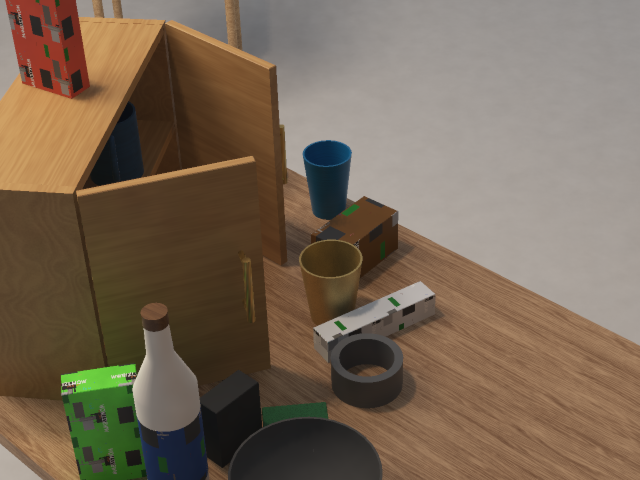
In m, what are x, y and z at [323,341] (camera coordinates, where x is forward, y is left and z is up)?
(1.671, -0.005, -0.143)

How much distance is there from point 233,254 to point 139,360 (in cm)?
20.0

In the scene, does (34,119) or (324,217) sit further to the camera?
(324,217)

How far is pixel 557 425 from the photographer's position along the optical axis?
1.57 metres

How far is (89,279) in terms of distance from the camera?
1.50 metres

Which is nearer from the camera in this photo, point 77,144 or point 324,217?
point 77,144

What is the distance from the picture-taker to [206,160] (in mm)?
1871

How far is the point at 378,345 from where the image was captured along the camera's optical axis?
1653mm

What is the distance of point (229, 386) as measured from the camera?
1.51 metres

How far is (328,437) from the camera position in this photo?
1.51 m

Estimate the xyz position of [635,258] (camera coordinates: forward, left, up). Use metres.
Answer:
(3.044, -0.810, -0.047)

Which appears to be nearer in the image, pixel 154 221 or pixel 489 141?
pixel 154 221

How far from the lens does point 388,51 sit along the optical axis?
397.9 cm

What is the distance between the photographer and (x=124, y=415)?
57.17 inches

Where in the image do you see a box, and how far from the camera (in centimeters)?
(230, 416), 149.6 centimeters

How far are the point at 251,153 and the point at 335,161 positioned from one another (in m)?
0.23

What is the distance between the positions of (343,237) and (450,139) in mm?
1790

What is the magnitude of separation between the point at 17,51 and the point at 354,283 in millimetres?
566
